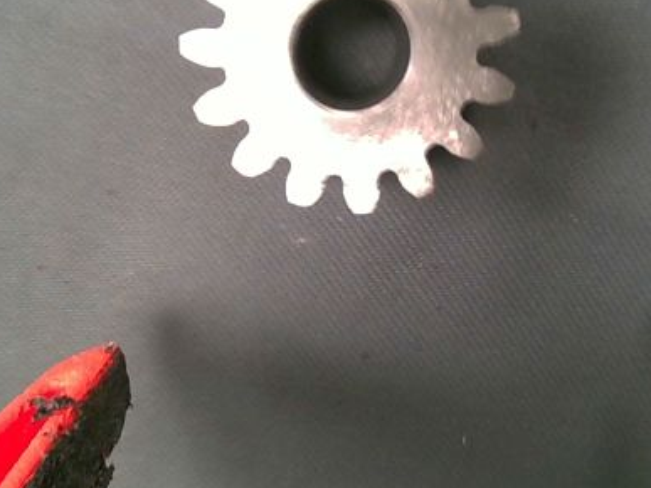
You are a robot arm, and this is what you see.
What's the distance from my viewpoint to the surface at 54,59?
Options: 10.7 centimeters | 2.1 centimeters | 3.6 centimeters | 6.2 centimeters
10.7 centimeters

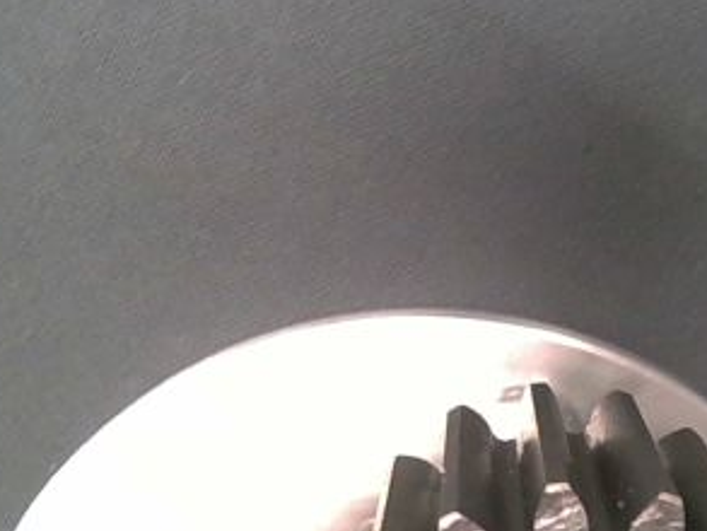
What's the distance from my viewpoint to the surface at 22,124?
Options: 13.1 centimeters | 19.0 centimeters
13.1 centimeters

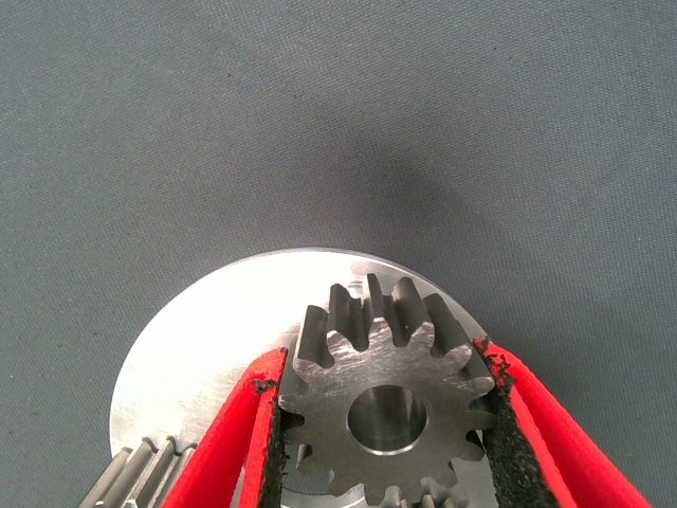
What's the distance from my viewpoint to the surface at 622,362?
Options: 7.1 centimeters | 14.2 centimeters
14.2 centimeters

